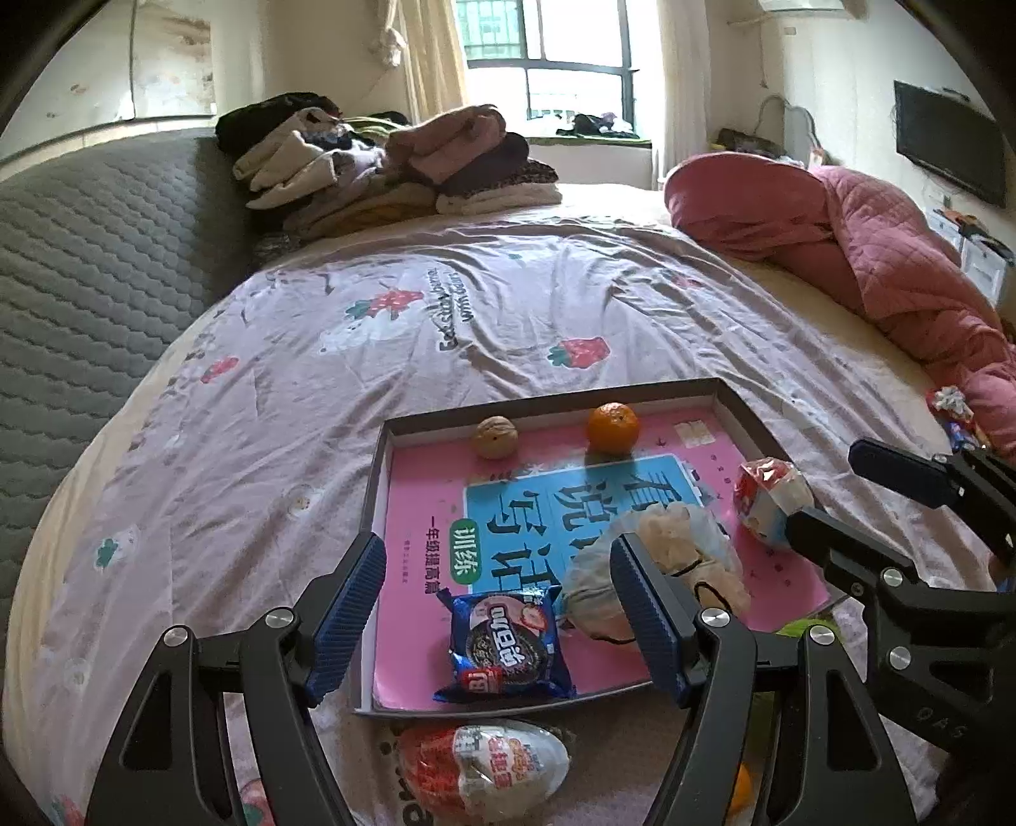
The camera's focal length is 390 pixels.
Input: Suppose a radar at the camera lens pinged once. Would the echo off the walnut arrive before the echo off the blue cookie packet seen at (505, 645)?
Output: no
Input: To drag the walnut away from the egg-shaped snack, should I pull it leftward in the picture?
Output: yes
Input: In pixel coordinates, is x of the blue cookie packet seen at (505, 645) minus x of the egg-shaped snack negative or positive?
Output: negative
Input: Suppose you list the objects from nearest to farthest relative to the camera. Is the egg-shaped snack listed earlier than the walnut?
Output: yes
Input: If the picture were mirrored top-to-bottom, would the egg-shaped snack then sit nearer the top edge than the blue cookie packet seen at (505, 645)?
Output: no
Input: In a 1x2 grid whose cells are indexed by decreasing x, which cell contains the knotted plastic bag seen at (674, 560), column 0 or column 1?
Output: column 0
